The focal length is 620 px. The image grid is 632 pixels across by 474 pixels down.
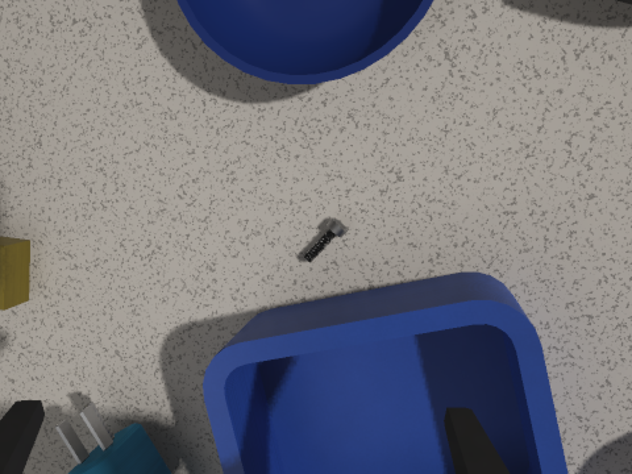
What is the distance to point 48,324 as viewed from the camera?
261 millimetres

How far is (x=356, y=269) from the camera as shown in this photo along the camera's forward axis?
0.775 ft

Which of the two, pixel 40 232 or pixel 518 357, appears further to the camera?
pixel 40 232

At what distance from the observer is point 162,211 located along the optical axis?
246 mm

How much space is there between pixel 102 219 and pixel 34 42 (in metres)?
0.076

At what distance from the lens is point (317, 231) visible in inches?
9.31

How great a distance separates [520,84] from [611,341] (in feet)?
0.318

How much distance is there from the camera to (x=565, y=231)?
0.222m

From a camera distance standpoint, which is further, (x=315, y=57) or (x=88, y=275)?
(x=88, y=275)

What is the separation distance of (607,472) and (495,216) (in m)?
0.103

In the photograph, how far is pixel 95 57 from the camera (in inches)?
9.49

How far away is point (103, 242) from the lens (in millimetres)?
252

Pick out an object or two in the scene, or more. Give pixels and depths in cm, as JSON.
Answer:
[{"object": "tray", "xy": [383, 382], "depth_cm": 23.7}, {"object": "bolt", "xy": [327, 238], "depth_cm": 23.1}]

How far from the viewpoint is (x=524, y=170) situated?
0.222m

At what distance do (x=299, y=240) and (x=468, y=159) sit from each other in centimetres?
6.9

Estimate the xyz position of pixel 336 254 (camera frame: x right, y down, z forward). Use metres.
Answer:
(0.008, 0.007, 0.237)

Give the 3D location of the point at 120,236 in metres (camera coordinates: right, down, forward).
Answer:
(-0.080, 0.000, 0.250)
